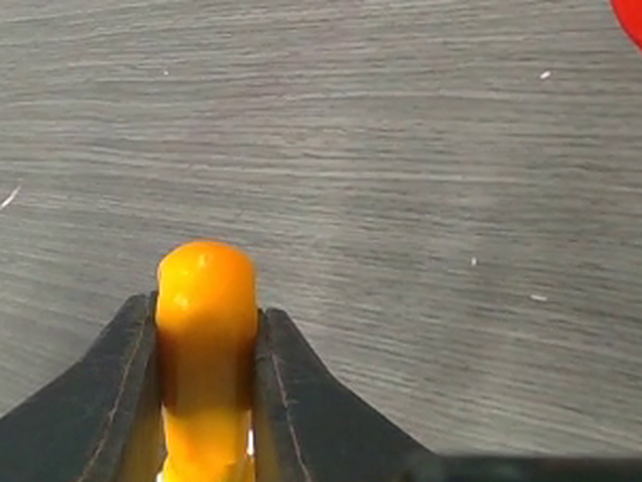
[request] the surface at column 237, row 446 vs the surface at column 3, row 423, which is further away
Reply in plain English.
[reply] Given the surface at column 237, row 446 and the surface at column 3, row 423, the farther one from the lens is the surface at column 237, row 446.
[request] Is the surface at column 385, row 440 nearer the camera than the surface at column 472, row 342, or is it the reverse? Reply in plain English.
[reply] Between the surface at column 385, row 440 and the surface at column 472, row 342, the lens is nearest to the surface at column 385, row 440.
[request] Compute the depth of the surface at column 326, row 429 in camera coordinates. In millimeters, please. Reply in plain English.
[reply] Looking through the camera, the surface at column 326, row 429 is about 87 mm away.
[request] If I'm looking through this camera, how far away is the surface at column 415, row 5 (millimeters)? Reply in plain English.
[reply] In camera coordinates, the surface at column 415, row 5 has a depth of 272 mm.
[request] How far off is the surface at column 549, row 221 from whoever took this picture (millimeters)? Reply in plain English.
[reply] The distance between the lens and the surface at column 549, row 221 is 242 mm.
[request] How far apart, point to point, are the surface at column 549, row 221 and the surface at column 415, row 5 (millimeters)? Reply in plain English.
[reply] Taking depth into account, the surface at column 549, row 221 and the surface at column 415, row 5 are 84 mm apart.
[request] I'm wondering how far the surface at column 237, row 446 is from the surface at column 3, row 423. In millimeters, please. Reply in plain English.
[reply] The actual distance between the surface at column 3, row 423 and the surface at column 237, row 446 is close to 61 mm.
